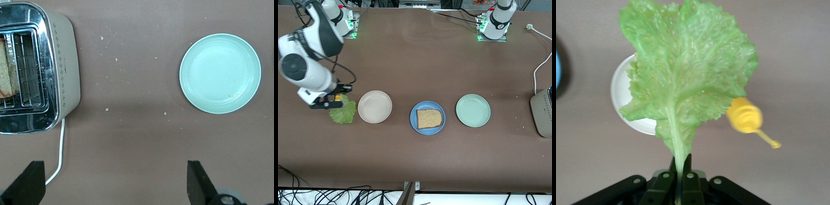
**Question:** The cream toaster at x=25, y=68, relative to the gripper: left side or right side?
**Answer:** My answer: left.

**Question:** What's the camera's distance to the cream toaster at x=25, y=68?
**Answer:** Estimated at 18.6 inches.

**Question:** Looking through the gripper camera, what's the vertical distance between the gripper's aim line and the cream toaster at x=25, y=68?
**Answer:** Just 1.9 inches up.

